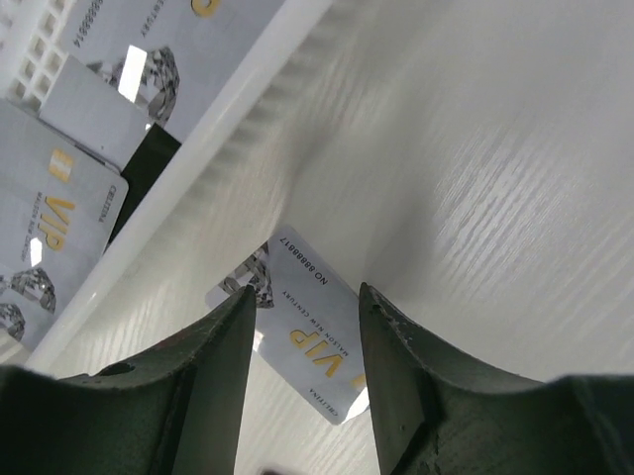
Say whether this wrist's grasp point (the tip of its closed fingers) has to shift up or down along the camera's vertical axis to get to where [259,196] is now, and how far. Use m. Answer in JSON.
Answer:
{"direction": "up", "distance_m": 0.036}

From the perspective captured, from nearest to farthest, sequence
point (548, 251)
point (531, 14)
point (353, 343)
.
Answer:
1. point (531, 14)
2. point (548, 251)
3. point (353, 343)

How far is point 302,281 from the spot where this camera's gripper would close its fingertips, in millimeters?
5

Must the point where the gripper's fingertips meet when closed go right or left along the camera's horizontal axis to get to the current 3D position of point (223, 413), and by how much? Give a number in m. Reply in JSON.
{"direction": "left", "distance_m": 0.019}

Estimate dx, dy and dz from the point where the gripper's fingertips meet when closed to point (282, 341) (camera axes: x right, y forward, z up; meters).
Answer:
(-0.011, 0.015, -0.023)

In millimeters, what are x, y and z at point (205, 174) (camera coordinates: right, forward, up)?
(-41, 141, 24)

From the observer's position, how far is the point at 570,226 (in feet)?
0.41

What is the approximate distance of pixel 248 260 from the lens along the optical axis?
152 mm

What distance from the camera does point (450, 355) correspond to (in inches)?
3.29

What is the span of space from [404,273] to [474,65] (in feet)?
0.23

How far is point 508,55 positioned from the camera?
0.11 meters

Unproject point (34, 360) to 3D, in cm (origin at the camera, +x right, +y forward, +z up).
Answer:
(-14.3, 19.4, -6.1)

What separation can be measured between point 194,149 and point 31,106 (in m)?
0.07

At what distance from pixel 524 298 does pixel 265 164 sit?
0.10 meters

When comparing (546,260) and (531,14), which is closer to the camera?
(531,14)

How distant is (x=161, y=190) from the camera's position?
0.14 m

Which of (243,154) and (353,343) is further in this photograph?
(353,343)

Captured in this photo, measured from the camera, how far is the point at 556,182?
0.12 metres

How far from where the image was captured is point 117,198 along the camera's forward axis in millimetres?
143

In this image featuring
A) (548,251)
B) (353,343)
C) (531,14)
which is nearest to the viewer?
(531,14)

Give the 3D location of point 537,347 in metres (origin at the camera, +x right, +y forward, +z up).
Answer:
(0.082, 0.143, -0.040)

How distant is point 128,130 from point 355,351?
0.12 meters

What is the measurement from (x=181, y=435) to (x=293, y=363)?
0.11 m

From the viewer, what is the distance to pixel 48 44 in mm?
130

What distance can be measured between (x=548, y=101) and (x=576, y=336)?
84 mm

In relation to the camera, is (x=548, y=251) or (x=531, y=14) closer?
(x=531, y=14)

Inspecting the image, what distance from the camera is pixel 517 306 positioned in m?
0.14
